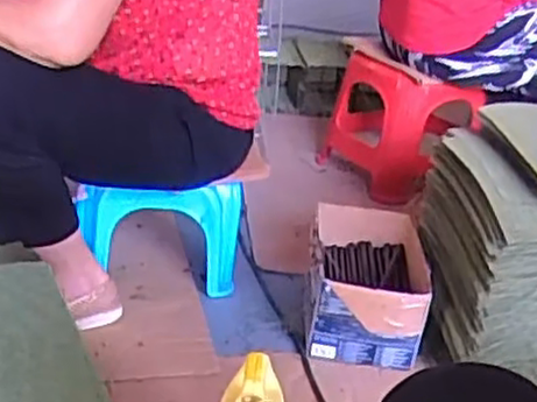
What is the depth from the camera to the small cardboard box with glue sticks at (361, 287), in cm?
133.2
